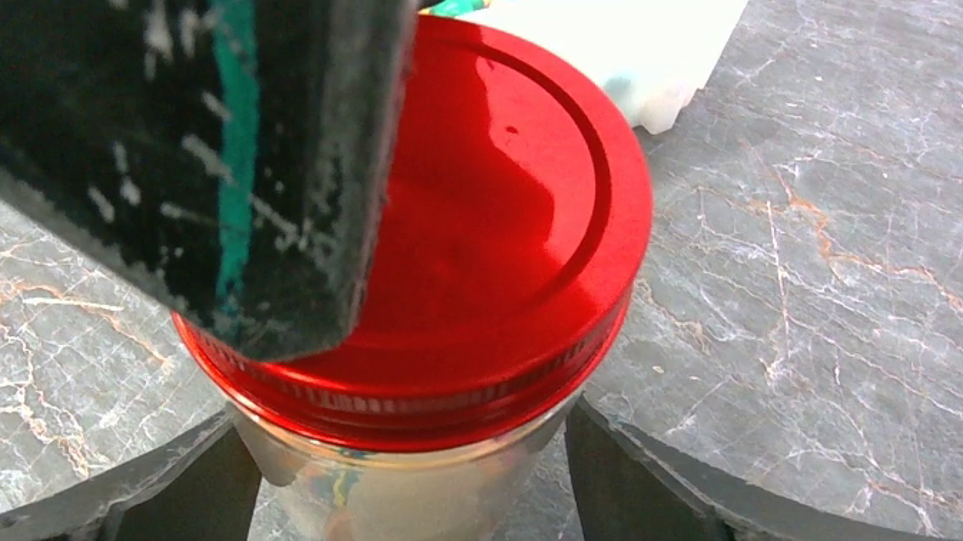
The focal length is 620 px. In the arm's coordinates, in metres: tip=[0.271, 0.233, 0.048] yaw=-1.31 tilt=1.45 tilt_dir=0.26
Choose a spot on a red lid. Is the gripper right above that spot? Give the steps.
Red lid: at (514, 232)
Where the gripper would land: (414, 407)
Offset right in the image ≈ 0.009 m
Offset up in the image ≈ -0.015 m, ignoring height (the point only appears above the landing spot because of the viewpoint)
Image right, in the arm's axes = (cos(yaw), sin(yaw)) = (cos(-1.31), sin(-1.31)) = (0.258, -0.966)
Image up, in the arm's axes = (-sin(yaw), cos(yaw)) = (0.966, 0.258)
Move = offset right · image right + offset up · image up = 0.009 · (0.258, -0.966) + (-0.015) · (0.966, 0.258) = (-0.012, -0.013) m
Goal = tip + move = (0.271, 0.233) + (-0.012, -0.013) = (0.259, 0.220) m
Length of the move = √((-0.012)² + (-0.013)²) = 0.018 m
Lined up (within 0.02 m)? 0.018 < 0.02, so yes
